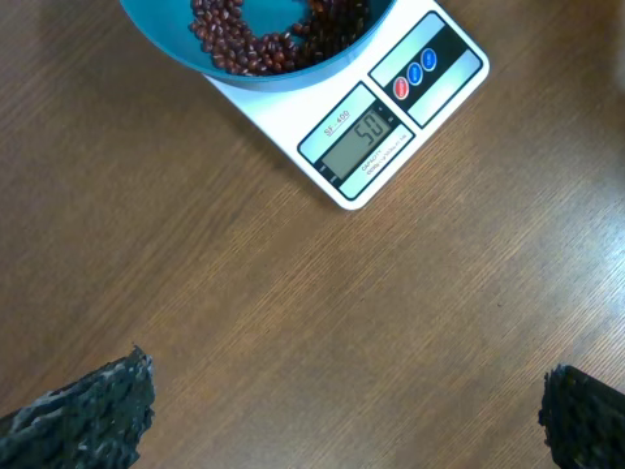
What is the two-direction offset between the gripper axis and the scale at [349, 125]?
0.4 centimeters to the left, 1.0 centimeters up
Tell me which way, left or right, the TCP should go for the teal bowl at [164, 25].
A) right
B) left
B
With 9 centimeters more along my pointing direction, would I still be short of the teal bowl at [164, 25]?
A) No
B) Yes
B
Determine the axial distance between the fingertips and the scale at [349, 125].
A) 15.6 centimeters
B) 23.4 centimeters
B
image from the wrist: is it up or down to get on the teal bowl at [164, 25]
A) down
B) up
B
